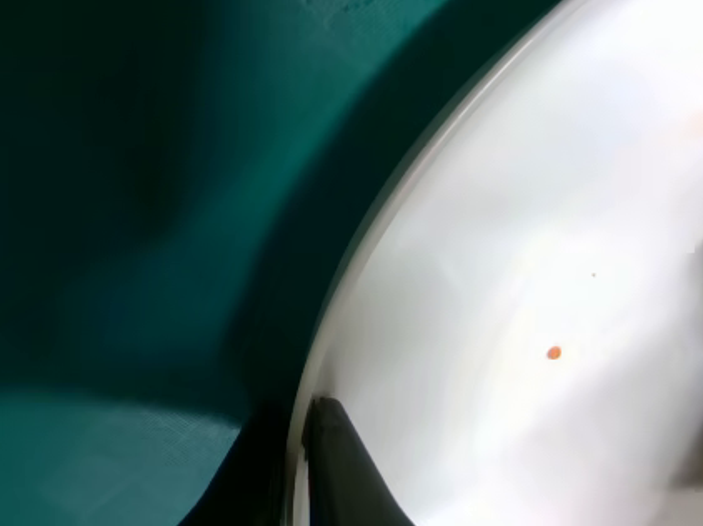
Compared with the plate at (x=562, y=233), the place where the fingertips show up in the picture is lower.
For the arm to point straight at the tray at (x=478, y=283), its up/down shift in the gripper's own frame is 1.0 in up.
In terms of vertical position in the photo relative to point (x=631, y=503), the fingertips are further up.
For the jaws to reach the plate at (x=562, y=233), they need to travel 1.8 in to the right, 1.3 in up and 0.5 in forward.
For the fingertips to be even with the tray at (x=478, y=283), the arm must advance 0.3 in.
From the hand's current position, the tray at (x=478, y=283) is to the right.
